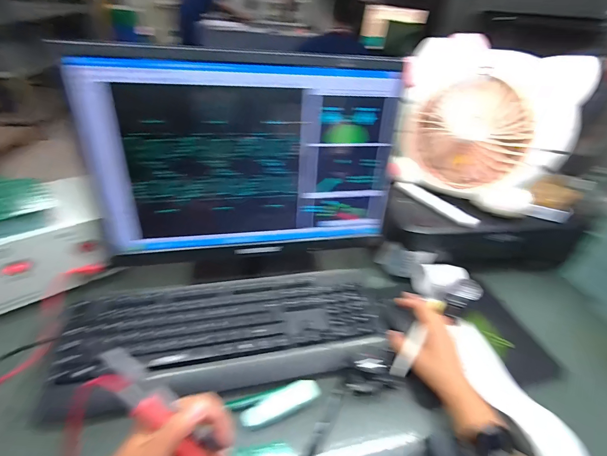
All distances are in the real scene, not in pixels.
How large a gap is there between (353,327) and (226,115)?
0.748 metres

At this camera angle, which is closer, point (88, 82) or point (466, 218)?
point (88, 82)

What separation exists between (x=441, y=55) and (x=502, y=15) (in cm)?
212.0

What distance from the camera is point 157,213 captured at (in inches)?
18.42

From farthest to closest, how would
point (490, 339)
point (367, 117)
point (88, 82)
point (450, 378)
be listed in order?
1. point (490, 339)
2. point (367, 117)
3. point (450, 378)
4. point (88, 82)

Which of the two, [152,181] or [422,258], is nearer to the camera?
[152,181]

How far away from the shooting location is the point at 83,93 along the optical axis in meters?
0.368

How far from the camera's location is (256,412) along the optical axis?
381 mm

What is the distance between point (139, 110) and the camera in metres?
0.788

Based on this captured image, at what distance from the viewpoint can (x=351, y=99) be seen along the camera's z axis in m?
0.458

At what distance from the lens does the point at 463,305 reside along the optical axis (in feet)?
1.713

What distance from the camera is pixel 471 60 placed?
52.0cm

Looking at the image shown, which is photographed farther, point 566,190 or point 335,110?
point 566,190

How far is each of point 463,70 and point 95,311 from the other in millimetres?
676

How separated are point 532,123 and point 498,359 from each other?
1.201ft

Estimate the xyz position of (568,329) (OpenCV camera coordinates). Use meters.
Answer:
(0.460, 0.177, 0.555)

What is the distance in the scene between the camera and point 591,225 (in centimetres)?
60.3

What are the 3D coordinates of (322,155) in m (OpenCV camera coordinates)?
(0.029, -0.108, 0.479)

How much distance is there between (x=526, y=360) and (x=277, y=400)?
37.0cm

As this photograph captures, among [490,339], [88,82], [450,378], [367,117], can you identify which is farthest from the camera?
[490,339]

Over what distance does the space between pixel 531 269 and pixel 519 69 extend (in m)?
0.393

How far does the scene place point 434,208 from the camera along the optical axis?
0.575 m

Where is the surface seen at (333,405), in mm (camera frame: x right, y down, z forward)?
(38, 222, 398)
